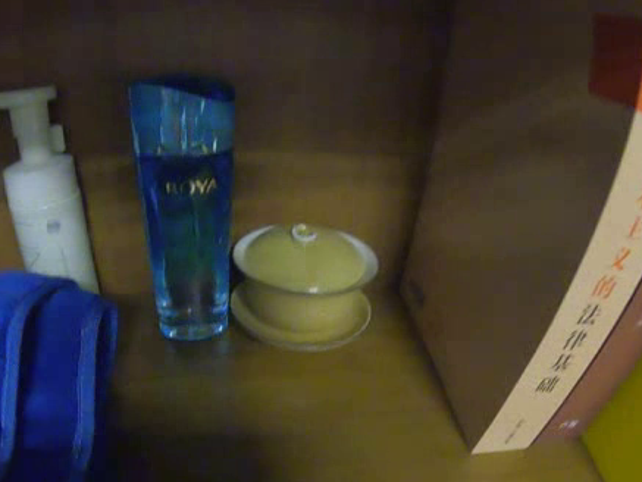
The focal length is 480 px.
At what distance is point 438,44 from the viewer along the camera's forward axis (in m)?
0.29

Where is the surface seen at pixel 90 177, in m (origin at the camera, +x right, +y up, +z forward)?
(-0.143, 0.055, 0.284)

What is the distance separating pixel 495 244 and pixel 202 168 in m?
0.15

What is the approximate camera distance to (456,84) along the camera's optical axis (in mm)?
284

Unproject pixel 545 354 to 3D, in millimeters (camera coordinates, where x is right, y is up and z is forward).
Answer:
(104, -52, 199)

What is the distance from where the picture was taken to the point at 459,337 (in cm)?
27.1

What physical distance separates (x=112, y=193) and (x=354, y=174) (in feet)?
0.52

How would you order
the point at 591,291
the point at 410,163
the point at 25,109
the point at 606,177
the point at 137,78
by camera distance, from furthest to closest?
the point at 410,163 → the point at 137,78 → the point at 25,109 → the point at 591,291 → the point at 606,177

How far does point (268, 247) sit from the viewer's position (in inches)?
11.07

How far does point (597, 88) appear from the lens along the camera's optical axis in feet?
0.52

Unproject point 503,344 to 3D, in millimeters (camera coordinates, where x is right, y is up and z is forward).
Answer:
(93, -54, 225)

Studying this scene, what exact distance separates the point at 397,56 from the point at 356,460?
0.28 meters

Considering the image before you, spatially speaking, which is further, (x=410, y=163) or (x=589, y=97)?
(x=410, y=163)

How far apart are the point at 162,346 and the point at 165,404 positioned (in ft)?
0.18

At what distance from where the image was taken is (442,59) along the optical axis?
0.29m

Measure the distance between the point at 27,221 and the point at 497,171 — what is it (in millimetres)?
262

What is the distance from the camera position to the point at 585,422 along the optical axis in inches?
9.50

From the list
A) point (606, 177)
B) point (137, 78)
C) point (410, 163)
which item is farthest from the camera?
point (410, 163)

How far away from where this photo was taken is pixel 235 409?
0.802 feet

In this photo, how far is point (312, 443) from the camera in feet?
0.75

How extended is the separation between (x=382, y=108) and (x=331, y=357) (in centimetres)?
18.9

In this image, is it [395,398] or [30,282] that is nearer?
[30,282]
